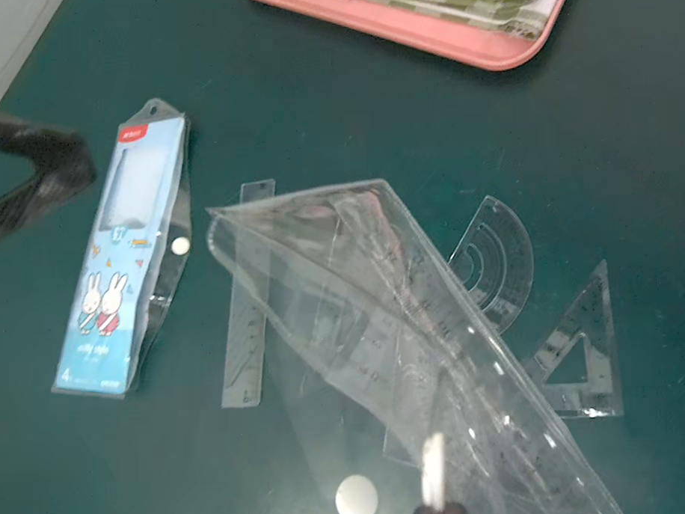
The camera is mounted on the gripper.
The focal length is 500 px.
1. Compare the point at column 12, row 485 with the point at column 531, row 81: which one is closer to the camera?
The point at column 531, row 81
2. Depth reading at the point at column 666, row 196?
27.7 cm
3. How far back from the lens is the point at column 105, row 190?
49.2 cm
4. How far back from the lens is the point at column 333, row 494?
32.7 cm
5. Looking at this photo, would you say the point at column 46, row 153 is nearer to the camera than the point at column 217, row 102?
Yes
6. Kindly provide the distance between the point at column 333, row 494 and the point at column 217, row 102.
32.0 cm
